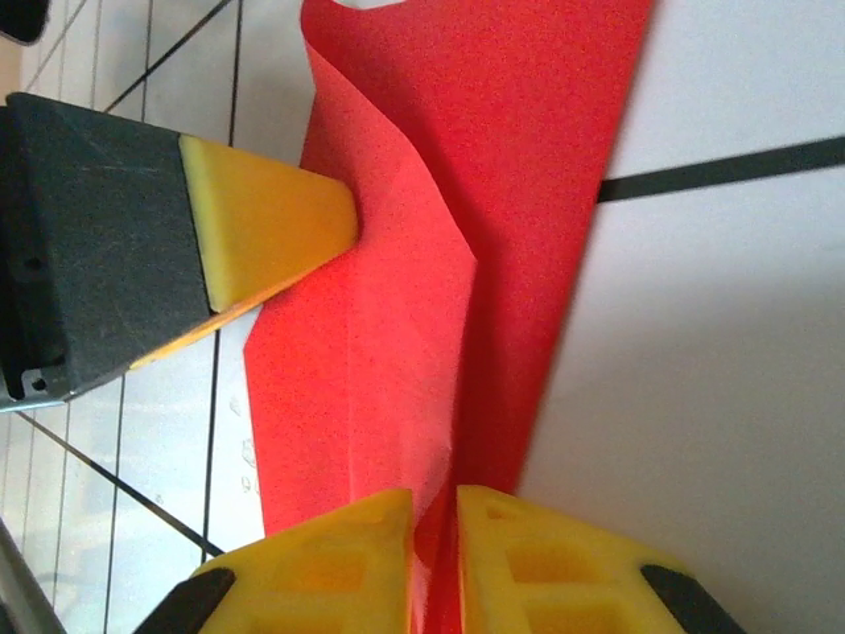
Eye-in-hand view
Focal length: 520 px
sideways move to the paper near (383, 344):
1 cm to the left
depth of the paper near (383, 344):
11 cm
